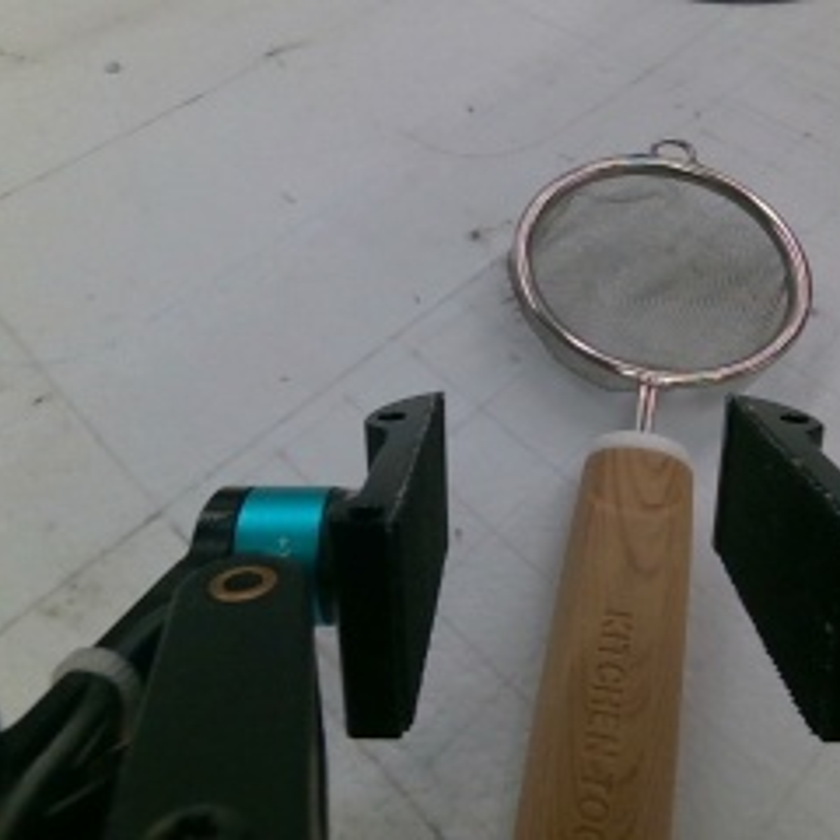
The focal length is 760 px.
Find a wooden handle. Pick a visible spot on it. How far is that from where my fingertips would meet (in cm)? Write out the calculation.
Where the fingertips would meet: at (575, 470), depth: about 11.4 cm
Wooden handle: at (600, 754), depth: about 11.8 cm
Forward = object depth - fingertip depth = 11.8 - 11.4 = 0.4 cm
Right of the fingertips: about 0.4 cm
Down from the fingertips: about 4.5 cm
Total distance = sqrt(forward^2 + right^2 + down^2) = sqrt(0.4^2 + 0.4^2 + 4.5^2) = 4.5 cm
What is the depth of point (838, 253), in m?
0.200
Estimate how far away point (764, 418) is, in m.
0.097
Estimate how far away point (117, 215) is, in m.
0.216
